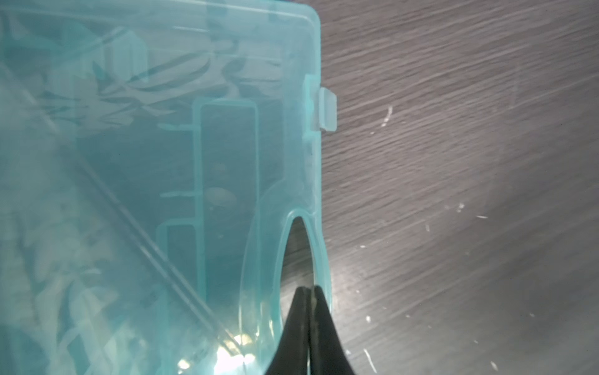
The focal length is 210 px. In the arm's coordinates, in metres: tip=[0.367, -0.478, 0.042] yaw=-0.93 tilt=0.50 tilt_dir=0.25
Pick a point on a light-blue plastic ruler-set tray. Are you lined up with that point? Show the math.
Light-blue plastic ruler-set tray: pixel (167, 107)
Spot straight below the gripper: (296, 281)
Gap right in the image ≈ -0.059 m
Gap up in the image ≈ 0.083 m
Image right, in the arm's axes = (cos(yaw), sin(yaw)) = (cos(-0.93), sin(-0.93)) = (0.598, -0.802)
Image up, in the arm's axes = (-sin(yaw), cos(yaw)) = (0.802, 0.598)
Move = gap right × image right + gap up × image up = -0.059 × (0.598, -0.802) + 0.083 × (0.802, 0.598) = (0.031, 0.097) m
Target = tip + move = (0.367, -0.478) + (0.031, 0.097) = (0.398, -0.381) m
Length of the move = √(0.031² + 0.097²) = 0.102 m
Lined up (within 0.02 m)? 0.102 ≥ 0.02, so no
